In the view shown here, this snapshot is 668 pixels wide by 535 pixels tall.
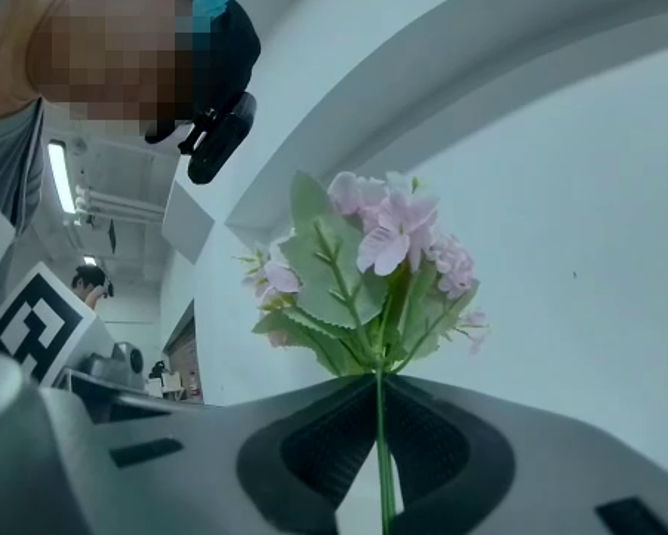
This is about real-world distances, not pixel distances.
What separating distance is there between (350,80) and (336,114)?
8.0 cm

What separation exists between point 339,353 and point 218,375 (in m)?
0.687

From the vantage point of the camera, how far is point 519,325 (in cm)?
23.9

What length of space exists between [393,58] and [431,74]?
0.089m

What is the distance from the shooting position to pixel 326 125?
0.443 metres

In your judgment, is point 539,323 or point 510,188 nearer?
point 539,323

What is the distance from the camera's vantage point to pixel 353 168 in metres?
0.531

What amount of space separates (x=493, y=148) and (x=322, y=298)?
1.255ft

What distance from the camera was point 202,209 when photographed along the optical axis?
0.717 m

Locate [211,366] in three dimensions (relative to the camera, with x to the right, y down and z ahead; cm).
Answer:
(-42.0, 32.4, 69.6)

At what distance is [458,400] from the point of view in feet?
0.216

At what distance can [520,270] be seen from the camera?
0.247 m

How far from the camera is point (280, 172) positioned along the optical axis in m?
0.561

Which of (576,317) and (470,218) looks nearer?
(576,317)

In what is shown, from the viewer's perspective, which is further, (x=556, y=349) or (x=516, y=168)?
(x=516, y=168)

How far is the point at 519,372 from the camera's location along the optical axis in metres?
0.229

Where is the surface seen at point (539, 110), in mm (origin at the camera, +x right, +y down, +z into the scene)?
(323, -268, 223)
